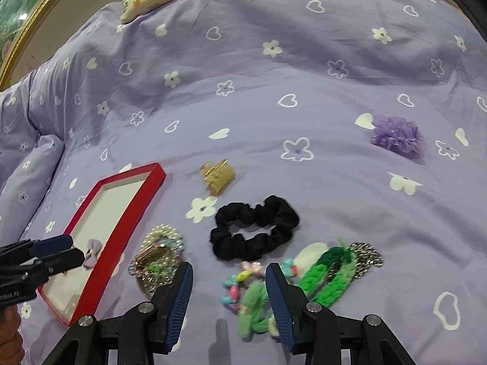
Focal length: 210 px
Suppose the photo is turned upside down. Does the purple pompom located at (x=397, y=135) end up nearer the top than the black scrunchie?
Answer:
no
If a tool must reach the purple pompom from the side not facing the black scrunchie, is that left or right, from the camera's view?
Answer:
right
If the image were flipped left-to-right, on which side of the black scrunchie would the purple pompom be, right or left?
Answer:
left
